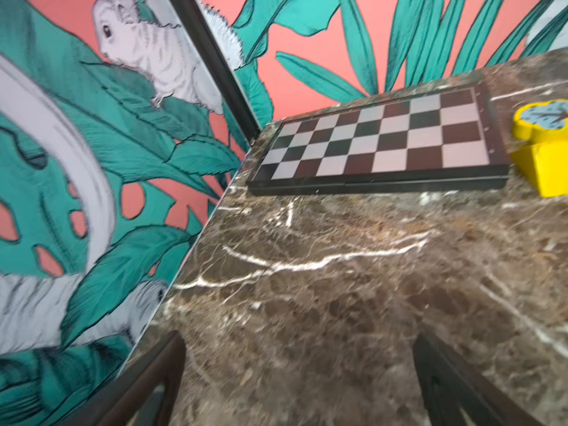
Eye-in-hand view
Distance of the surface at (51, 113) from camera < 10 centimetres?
no
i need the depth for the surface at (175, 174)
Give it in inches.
Depth: 15.3 inches.
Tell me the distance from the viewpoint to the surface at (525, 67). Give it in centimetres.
It's about 28.8 centimetres away.
